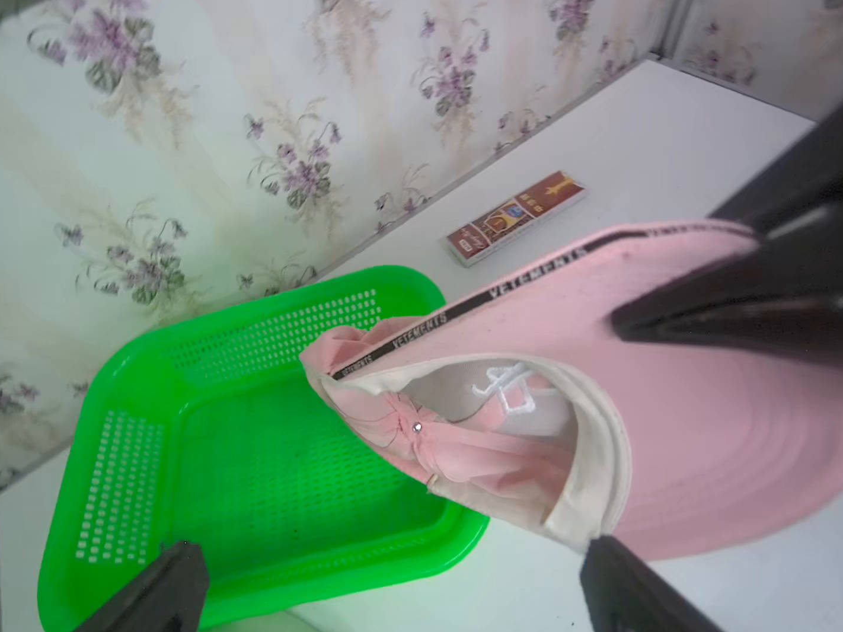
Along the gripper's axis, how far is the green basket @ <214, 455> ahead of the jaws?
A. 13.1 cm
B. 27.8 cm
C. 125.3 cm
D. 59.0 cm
B
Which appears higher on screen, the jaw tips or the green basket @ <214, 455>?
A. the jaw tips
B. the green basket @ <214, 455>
B
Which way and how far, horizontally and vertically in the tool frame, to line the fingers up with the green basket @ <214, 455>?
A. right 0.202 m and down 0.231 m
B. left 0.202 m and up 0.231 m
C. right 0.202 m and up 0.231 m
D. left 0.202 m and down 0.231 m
D
